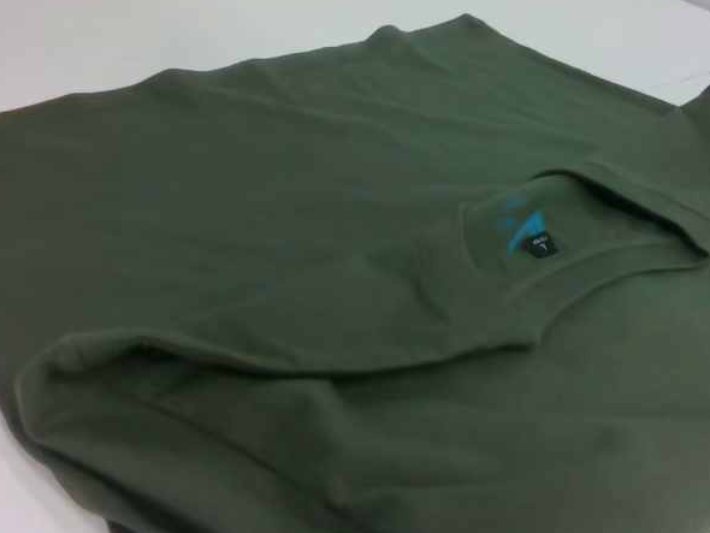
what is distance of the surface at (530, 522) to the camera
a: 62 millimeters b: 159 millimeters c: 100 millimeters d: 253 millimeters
d

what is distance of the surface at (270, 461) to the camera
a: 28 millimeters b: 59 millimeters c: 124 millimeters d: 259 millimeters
d

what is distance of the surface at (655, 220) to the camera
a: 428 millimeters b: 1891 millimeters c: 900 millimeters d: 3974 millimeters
a

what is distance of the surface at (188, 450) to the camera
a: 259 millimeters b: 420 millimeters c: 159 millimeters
a

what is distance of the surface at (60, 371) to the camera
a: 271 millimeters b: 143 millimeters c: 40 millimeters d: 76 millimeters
a

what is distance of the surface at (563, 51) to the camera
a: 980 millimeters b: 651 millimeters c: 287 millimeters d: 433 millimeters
b

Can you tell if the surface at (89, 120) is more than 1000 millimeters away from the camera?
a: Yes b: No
b

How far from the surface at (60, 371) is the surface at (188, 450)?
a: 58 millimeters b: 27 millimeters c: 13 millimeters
a

